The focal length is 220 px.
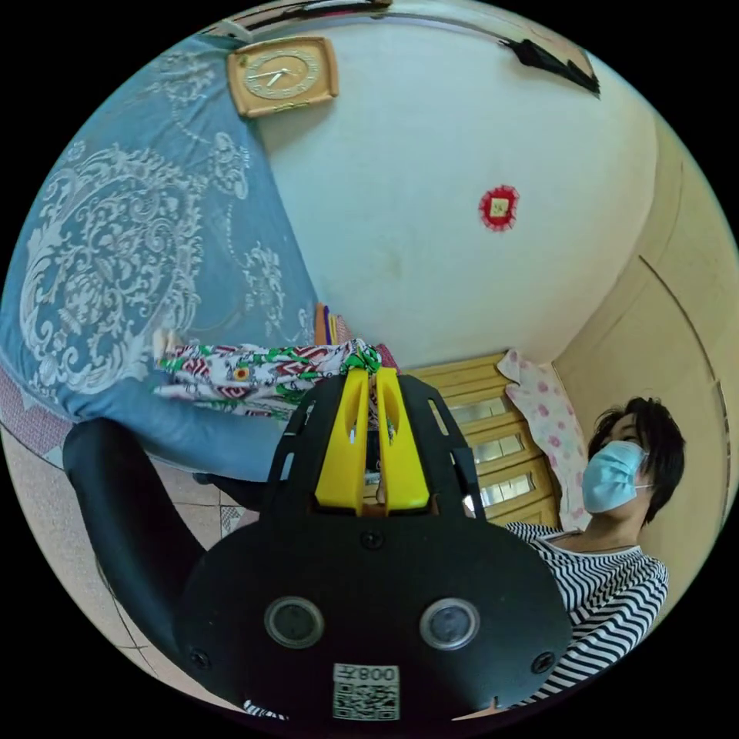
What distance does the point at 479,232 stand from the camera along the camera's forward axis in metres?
1.174

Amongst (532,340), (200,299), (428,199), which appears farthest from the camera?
(532,340)

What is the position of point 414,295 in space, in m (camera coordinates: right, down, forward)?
(0.348, -0.634, 1.641)

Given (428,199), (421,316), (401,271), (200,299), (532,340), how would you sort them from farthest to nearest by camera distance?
1. (532,340)
2. (421,316)
3. (401,271)
4. (428,199)
5. (200,299)

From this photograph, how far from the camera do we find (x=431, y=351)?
2.340 meters

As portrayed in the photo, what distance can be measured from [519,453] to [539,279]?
1.767m

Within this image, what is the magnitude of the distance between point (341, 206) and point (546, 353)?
3.375 m

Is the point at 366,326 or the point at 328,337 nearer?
the point at 328,337

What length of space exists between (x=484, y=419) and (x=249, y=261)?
2427 millimetres

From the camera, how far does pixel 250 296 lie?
0.625 m

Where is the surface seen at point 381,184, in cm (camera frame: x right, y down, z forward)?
(5.6, -102.8, 89.3)

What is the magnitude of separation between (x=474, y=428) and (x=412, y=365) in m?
1.006

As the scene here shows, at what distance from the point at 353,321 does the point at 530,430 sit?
6.953 ft

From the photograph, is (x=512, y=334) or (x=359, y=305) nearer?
(x=359, y=305)

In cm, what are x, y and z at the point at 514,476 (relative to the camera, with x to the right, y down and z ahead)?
(149.6, 105.5, 181.0)

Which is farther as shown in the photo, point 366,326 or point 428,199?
point 366,326

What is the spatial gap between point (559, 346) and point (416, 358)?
7.802ft

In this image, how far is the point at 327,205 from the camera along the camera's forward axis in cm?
96.1

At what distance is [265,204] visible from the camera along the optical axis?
705 millimetres

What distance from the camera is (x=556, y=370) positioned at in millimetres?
2840

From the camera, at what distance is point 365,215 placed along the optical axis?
1.046 m

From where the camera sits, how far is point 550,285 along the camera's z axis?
1.543m

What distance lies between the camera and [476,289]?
1.618 metres
